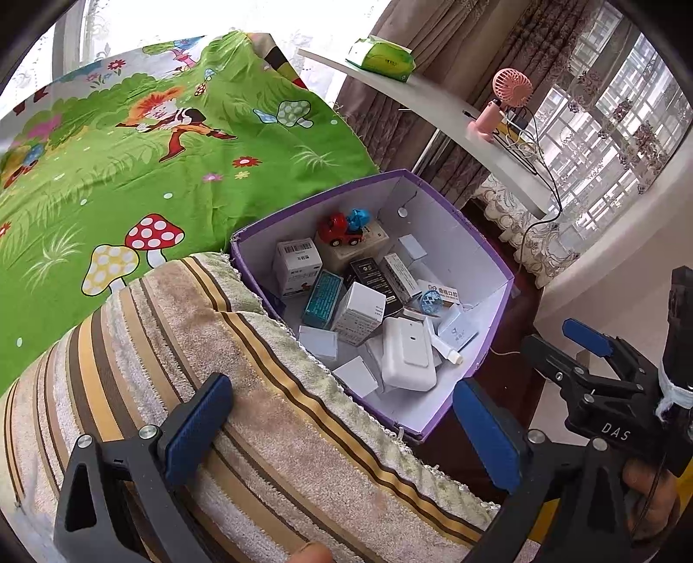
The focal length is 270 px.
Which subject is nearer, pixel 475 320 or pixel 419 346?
pixel 419 346

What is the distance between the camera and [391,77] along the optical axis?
45.8 cm

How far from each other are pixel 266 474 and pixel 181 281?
117mm

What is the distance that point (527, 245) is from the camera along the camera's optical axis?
4.222 feet

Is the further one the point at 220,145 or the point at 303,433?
the point at 220,145

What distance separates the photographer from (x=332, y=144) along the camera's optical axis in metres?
0.347

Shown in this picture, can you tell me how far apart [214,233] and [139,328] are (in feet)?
0.467

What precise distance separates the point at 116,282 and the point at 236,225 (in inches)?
4.96

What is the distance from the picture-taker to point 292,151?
1.011 ft

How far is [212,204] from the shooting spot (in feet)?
0.776

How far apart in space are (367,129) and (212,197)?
37.80 inches

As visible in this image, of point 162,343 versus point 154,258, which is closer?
point 162,343

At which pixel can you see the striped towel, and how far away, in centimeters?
[269,425], 9.7 centimeters

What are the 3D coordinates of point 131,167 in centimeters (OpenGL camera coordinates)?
(-26.9, 16.9, -23.0)

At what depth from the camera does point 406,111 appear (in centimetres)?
93.6

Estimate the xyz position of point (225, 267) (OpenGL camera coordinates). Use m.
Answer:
(-0.087, 0.023, -0.184)

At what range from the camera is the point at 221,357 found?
11.0 cm

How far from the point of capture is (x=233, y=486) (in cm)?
7.2
